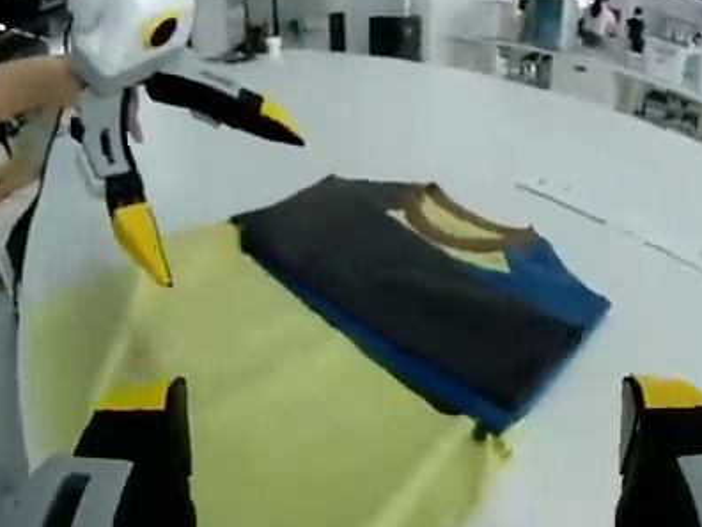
distance from camera to the spot at pixel [275, 300]?
Answer: 11.5 inches
Is it the spot at pixel [475, 286] or the spot at pixel [568, 61] that's farther from the camera?
Answer: the spot at pixel [568, 61]
When you look at this photo, can you tell me which of the two, the spot at pixel [461, 288] or the spot at pixel [568, 192], is positioned farther away from the camera that took it?
Answer: the spot at pixel [568, 192]
If you measured straight from the spot at pixel [475, 286] to the spot at pixel [568, 61] with a ruler, what would you get?
Answer: 87.8 inches
Could you estimate how far the spot at pixel [277, 353] is from the camera?
Answer: 9.9 inches
What distance is the spot at pixel [112, 352] from the camera at?
Answer: 9.6 inches
Estimate the real-world distance between the spot at pixel [275, 300] and the spot at pixel [277, 353].
Answer: 2.1 inches
